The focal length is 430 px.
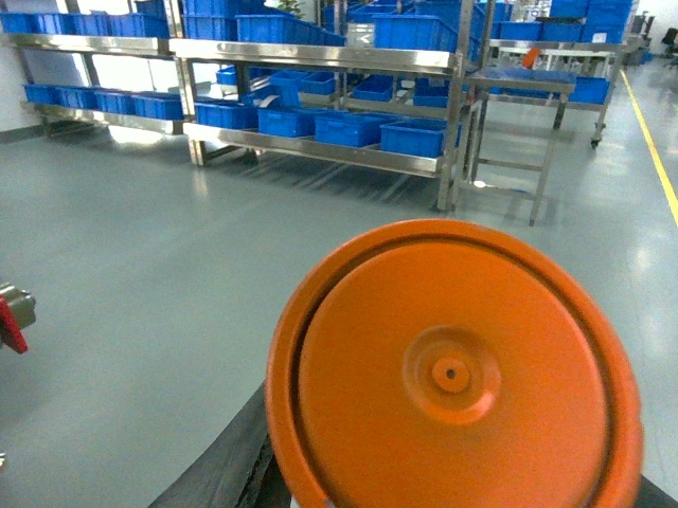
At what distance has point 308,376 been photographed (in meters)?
0.070

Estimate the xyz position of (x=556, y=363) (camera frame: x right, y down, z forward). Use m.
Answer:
(0.035, 0.016, 0.069)

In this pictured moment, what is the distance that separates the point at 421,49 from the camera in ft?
6.829

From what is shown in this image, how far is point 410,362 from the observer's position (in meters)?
0.073

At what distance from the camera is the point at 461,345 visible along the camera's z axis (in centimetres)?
7.2

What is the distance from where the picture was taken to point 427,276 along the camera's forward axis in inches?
2.76

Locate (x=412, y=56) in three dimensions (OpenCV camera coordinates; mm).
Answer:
(331, -1026, 2091)

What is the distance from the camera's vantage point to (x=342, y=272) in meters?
0.070

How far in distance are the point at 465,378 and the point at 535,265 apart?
2.2cm

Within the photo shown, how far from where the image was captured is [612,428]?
0.066m

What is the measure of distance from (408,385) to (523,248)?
0.099 feet

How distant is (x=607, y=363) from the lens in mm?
68

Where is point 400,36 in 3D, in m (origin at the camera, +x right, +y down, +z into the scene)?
(0.275, -1.131, 2.099)

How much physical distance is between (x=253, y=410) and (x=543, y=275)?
0.177 feet

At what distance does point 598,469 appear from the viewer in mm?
65

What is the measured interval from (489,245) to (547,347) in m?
0.019

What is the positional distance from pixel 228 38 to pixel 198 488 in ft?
9.623

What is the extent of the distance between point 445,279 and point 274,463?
0.136 ft
